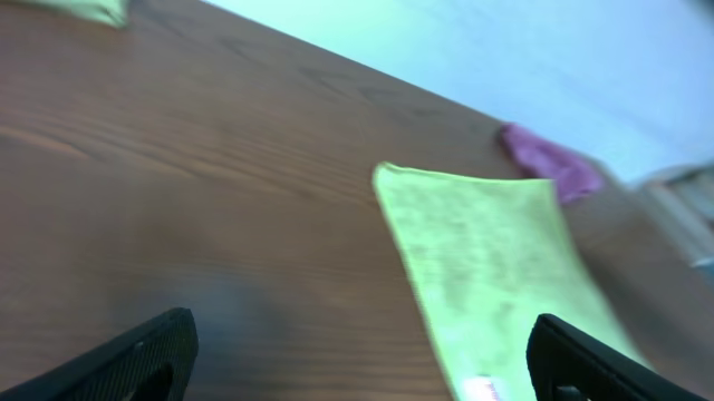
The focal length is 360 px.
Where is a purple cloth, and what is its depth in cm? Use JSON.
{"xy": [551, 162], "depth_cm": 65.0}
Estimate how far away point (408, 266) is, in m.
0.344
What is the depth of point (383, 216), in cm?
37.6
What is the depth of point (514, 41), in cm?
71.0
